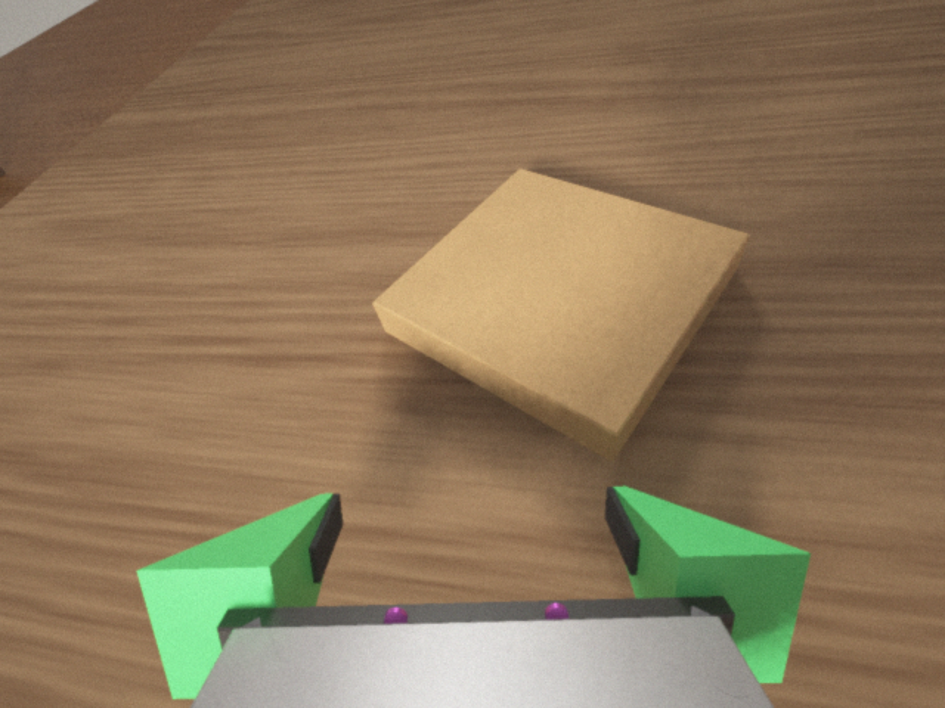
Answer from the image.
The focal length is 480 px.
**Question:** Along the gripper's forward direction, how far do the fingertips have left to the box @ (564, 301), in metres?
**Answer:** Close to 0.060 m.

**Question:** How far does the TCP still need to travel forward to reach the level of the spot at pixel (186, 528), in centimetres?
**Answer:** 2.4 cm from the fingertips.

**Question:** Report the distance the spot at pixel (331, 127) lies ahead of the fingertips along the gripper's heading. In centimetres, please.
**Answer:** Looks like 27.5 cm.

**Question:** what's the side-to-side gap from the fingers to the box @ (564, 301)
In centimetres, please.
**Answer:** It's 3.8 cm to the right.

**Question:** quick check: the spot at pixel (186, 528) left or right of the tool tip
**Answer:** Pretty sure it's left.

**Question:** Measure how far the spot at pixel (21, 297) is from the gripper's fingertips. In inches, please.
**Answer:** About 12.8 in from the spot at pixel (21, 297).

